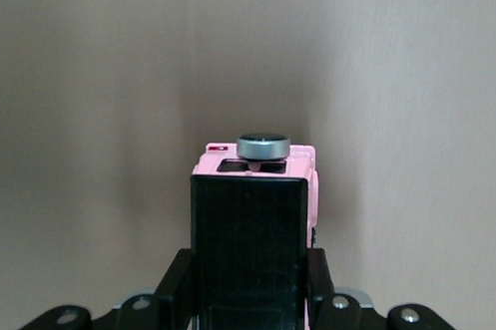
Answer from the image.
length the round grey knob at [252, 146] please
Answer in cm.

1.9 cm.

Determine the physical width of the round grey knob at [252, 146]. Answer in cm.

1.0 cm.

